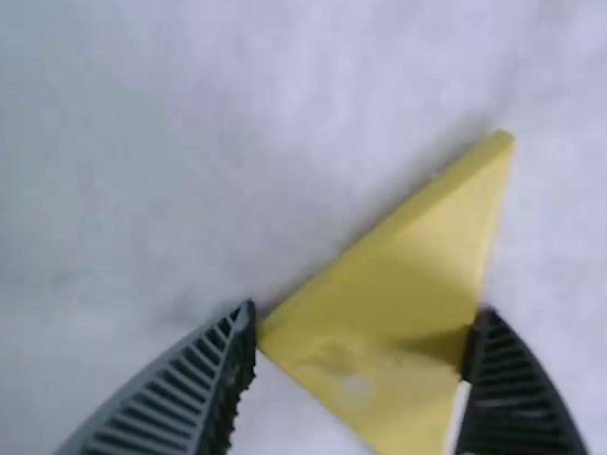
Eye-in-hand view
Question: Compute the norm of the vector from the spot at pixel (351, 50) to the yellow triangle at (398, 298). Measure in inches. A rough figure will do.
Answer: 2

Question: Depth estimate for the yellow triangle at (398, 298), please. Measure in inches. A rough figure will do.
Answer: 4

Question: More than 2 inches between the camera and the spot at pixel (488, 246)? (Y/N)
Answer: Y

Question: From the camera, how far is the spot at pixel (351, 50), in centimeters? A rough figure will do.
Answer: 10

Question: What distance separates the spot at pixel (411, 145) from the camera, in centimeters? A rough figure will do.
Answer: 10

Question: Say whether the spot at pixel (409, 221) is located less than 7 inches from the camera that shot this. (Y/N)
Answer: Y

